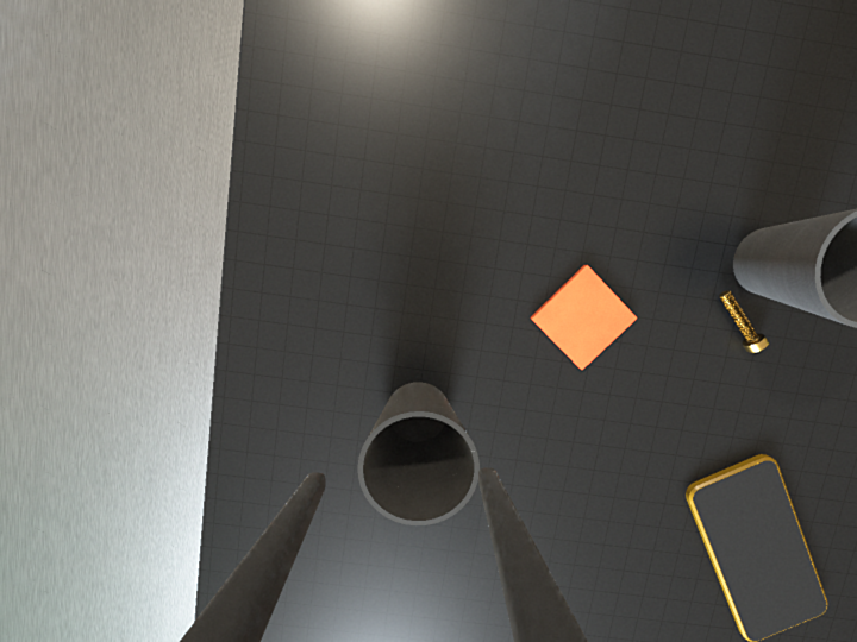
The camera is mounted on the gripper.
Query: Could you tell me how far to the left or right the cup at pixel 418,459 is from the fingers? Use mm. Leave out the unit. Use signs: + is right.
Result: 2
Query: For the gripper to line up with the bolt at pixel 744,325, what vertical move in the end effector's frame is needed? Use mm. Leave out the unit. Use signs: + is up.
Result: 21
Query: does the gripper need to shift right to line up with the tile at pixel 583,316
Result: yes
